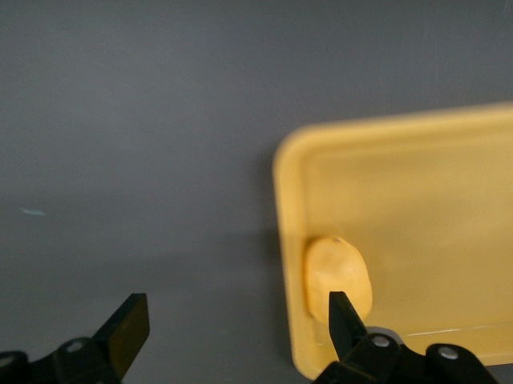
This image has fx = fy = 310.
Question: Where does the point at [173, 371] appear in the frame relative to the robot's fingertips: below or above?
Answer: The point at [173, 371] appears below the robot's fingertips in the frame.

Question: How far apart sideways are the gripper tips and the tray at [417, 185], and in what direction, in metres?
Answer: Maybe 0.165m right.

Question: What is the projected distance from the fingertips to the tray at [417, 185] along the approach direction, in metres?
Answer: Roughly 0.144m.

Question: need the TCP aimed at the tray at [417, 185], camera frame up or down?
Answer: Up from the camera's view.

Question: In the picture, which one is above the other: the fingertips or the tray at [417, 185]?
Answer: The tray at [417, 185] appears above the fingertips in the picture.

